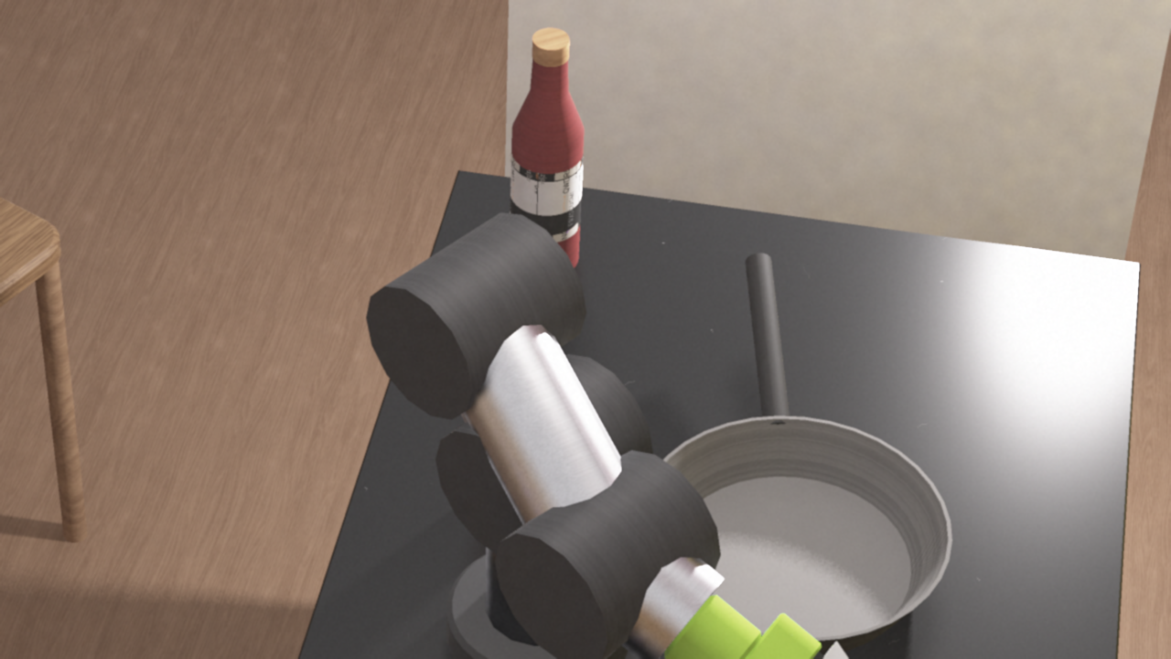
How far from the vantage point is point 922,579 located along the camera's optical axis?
232.4 centimetres

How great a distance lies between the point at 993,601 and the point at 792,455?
0.664ft

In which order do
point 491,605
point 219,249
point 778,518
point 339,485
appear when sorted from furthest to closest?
point 219,249 → point 339,485 → point 778,518 → point 491,605

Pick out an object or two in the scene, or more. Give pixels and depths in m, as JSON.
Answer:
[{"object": "bottle", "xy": [549, 146], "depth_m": 2.508}]

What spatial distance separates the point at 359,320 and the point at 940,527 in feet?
5.561

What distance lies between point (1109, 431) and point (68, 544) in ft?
5.083

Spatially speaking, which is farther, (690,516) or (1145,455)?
(1145,455)

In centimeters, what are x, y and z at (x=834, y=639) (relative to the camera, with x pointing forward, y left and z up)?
(224.4, -18.3, -22.8)

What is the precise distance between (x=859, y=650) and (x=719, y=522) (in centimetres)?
16.3

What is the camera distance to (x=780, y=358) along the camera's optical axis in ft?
8.070

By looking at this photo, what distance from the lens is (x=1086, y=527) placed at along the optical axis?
2.402 metres

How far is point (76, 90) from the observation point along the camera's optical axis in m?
4.274

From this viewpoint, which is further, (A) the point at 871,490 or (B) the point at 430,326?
(A) the point at 871,490

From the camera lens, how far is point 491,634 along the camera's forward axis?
7.378 feet

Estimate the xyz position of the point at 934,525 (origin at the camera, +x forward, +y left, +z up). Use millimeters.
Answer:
(2350, -269, -151)

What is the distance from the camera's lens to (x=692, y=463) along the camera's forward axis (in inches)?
94.36

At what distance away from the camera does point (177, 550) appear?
3.619m

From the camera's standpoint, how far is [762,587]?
7.666 ft
